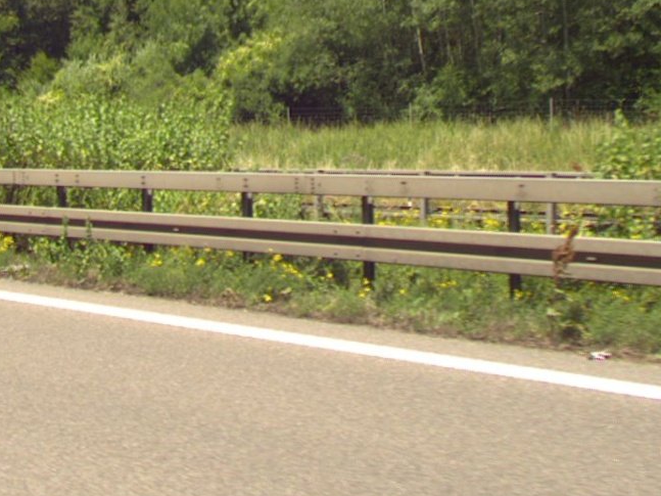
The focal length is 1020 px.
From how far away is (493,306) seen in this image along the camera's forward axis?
26.8 feet

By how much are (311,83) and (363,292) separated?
33.8m

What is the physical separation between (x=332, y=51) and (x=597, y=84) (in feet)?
34.5

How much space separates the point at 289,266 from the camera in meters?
9.49

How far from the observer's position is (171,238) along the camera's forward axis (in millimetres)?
9927

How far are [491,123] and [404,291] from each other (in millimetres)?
31970

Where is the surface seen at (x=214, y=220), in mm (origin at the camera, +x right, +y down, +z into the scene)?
(-1272, -281, 11116)

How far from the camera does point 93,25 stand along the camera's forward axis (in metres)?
75.1

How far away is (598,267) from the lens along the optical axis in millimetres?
7750

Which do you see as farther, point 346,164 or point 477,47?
point 477,47

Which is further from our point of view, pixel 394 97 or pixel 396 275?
pixel 394 97

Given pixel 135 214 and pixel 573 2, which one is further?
pixel 573 2

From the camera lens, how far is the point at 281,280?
9166 millimetres

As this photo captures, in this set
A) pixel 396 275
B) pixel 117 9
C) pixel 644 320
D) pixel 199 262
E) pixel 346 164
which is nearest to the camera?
pixel 644 320

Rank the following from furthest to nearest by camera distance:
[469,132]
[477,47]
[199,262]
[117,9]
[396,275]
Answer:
[117,9]
[477,47]
[469,132]
[199,262]
[396,275]

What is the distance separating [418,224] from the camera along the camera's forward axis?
10.1 m

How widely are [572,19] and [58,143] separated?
103 feet

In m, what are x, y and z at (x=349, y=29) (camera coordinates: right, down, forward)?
(0.80, -9.22, 44.65)

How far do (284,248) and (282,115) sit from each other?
112 feet

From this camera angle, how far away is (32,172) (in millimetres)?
11444

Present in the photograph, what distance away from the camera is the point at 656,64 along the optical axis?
120 ft

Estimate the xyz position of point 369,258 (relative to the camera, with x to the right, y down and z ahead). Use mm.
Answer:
(296, 76, 8749)

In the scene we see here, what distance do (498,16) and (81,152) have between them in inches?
1093
